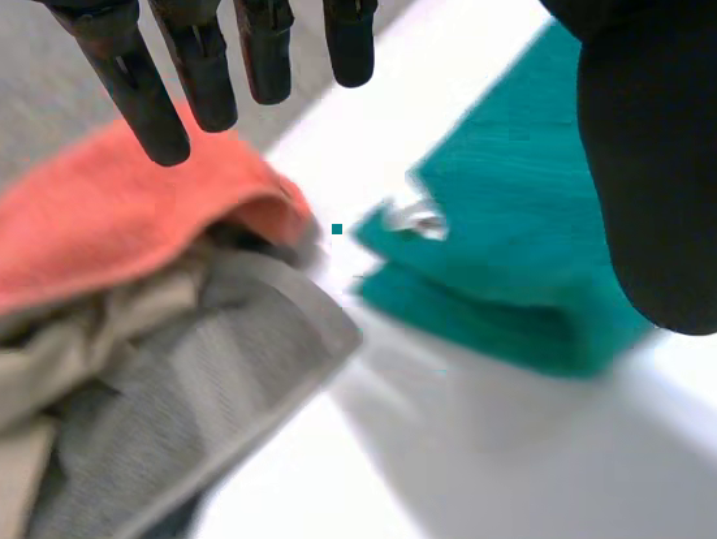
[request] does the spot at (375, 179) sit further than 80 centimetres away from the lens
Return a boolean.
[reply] False
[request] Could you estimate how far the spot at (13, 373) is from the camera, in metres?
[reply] Looks like 0.26 metres.
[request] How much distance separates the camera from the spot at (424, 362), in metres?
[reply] It's about 0.23 metres away.
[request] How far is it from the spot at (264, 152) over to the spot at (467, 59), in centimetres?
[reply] Close to 34 centimetres.
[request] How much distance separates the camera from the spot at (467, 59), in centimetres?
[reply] The depth is 43 centimetres.
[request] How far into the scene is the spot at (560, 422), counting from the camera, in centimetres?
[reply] It's roughly 18 centimetres from the lens.
